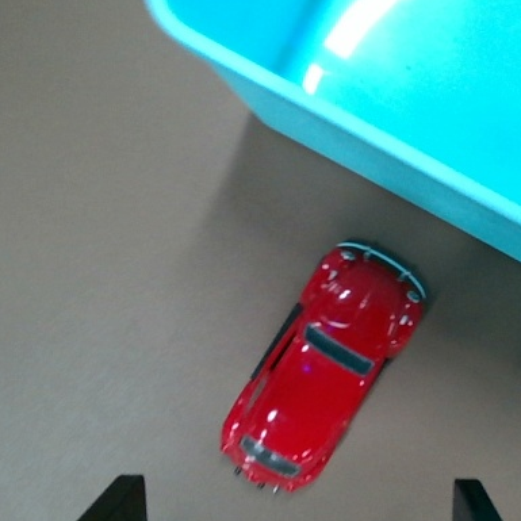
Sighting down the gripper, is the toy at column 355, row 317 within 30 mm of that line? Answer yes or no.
no
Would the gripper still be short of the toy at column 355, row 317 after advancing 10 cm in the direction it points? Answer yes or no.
no
